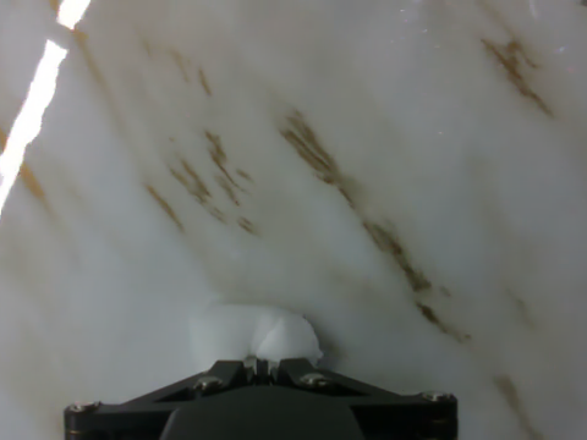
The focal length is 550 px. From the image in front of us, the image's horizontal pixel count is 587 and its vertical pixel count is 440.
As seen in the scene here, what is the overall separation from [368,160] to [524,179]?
0.223ft

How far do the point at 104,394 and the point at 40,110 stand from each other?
0.475ft

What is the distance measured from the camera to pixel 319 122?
25.7 centimetres

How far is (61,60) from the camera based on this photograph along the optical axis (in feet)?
0.877

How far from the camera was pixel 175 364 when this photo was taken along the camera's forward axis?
27.0 centimetres

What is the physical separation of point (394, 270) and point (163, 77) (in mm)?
143

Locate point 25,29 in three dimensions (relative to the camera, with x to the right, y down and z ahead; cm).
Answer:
(-13.3, -9.4, 26.8)

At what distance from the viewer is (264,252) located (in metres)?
0.263

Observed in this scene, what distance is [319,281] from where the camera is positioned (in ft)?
0.856

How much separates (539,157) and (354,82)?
3.46 inches

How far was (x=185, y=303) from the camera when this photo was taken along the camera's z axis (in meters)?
0.268

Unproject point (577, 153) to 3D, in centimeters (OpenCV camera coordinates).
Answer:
(12.3, -2.9, 24.7)

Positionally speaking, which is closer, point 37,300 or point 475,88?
point 475,88

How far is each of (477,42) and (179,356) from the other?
20.1 centimetres

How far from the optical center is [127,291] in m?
0.270

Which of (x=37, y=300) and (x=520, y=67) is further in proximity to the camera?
(x=37, y=300)

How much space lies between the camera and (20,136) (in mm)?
272

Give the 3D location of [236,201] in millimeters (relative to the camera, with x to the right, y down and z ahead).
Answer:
(-27, -9, 263)

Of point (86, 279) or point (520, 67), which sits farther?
point (86, 279)

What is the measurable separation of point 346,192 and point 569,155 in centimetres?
9.7

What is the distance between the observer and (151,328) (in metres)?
0.270
